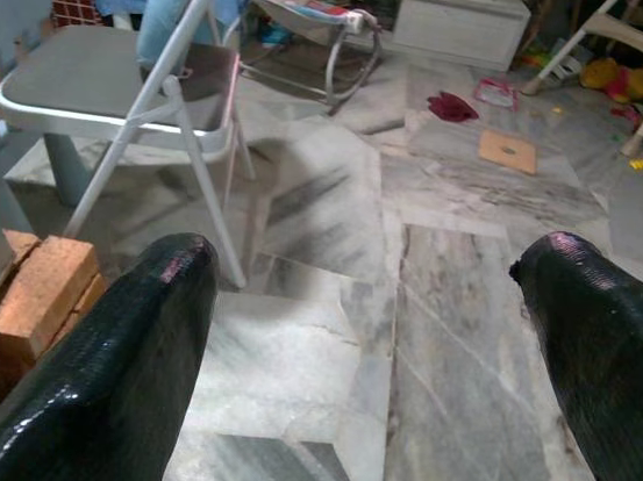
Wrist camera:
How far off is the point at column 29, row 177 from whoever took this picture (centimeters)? 123.8 cm.
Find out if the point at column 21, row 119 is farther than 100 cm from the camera No.
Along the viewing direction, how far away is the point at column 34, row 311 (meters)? 0.756 m.
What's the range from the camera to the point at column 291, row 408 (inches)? 35.7 in.
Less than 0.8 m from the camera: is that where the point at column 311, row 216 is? No.
